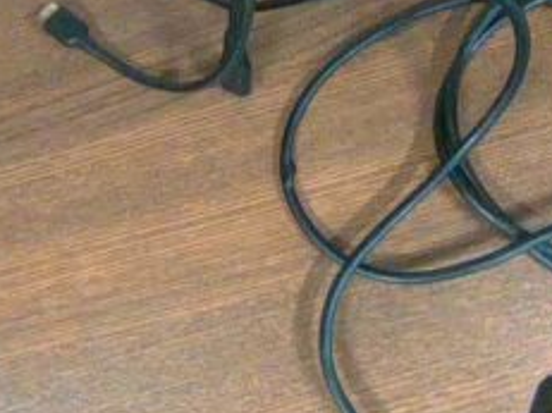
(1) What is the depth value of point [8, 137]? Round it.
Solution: Roughly 0.39 meters from the viewpoint.
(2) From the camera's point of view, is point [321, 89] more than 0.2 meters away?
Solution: Yes.
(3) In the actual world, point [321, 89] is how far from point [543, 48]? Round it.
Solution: About 0.10 meters.
